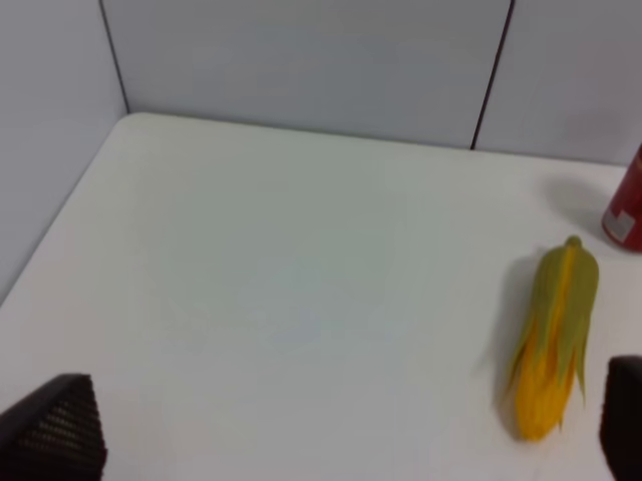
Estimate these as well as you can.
Operator: Find the distance between the corn and the camera. Report lengths in millimetres. No need to be exact. Reply in plain English. If it isn't there, say not visible.
Robot: That's 412 mm.
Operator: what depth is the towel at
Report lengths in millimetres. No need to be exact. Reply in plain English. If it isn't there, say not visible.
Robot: not visible
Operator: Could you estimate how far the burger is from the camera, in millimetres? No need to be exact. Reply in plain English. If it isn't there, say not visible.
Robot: not visible
Operator: So how far is the surface at (x=412, y=250) from the surface at (x=527, y=194), in millimetres? No need to be exact. Reply in plain English.
Robot: About 143 mm.
